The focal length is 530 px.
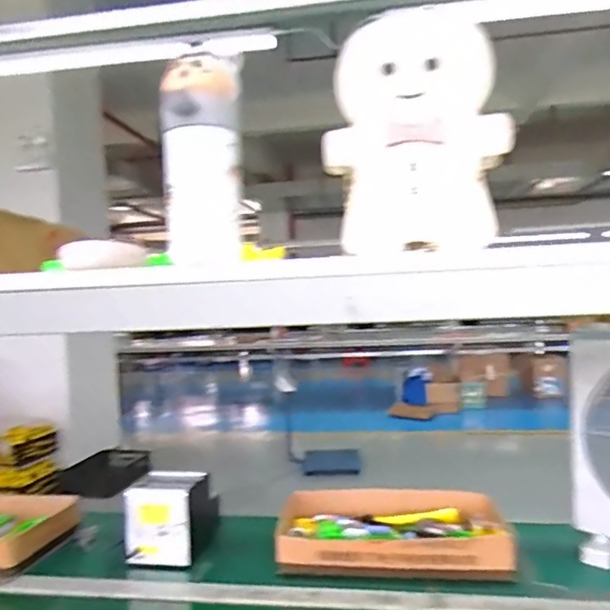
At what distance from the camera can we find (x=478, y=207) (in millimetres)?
462

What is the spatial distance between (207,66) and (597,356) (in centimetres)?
85.1

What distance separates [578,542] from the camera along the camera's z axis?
1.01 meters

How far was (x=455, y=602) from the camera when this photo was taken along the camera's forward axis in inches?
33.39

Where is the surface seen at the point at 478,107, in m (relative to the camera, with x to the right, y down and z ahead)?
(0.146, -0.166, 0.448)

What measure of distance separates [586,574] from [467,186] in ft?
2.73

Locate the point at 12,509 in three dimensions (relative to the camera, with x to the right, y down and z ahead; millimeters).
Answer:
(-653, 457, 1188)

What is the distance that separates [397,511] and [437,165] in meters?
0.83

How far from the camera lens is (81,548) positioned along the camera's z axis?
3.501 ft

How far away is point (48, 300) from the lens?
1.657 ft

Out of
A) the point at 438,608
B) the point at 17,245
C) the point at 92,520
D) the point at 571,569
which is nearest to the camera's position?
the point at 17,245

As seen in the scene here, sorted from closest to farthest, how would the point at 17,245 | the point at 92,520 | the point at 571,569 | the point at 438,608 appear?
the point at 17,245 < the point at 438,608 < the point at 571,569 < the point at 92,520

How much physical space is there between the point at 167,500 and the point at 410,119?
80.7 centimetres

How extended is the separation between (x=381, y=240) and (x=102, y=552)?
919 mm

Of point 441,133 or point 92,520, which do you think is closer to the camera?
point 441,133

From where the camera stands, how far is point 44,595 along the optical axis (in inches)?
36.32

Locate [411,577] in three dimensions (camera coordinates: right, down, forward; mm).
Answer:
(180, 460, 899)

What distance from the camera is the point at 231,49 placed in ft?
4.28

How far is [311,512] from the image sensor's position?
1.09 meters

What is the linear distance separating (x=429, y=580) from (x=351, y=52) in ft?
2.71

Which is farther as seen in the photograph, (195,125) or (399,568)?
(399,568)

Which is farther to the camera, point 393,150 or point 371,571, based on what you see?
point 371,571

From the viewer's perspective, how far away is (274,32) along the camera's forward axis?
1.24 m
